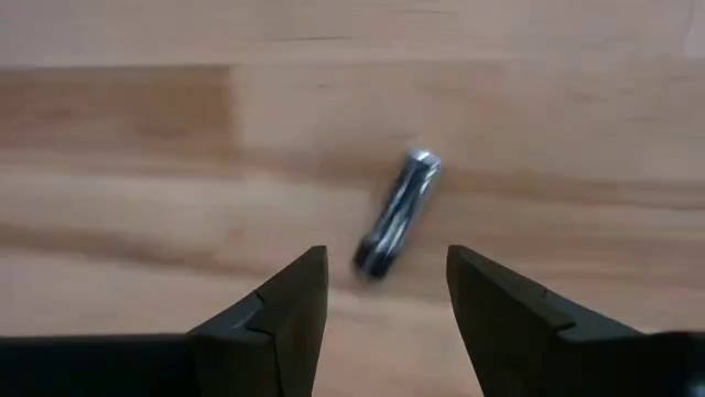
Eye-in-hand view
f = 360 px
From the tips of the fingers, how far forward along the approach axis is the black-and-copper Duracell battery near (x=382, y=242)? 24 mm.
